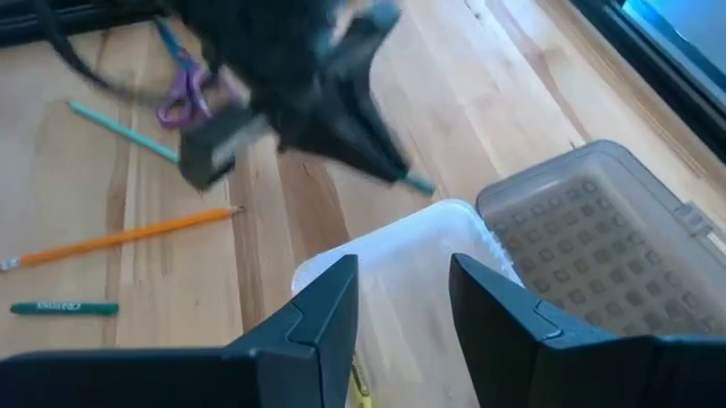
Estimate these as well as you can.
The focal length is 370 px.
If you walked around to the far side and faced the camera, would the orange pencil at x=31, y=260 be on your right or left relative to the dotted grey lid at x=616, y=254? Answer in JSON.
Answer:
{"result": "right"}
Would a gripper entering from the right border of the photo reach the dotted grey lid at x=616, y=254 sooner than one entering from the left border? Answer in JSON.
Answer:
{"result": "yes"}
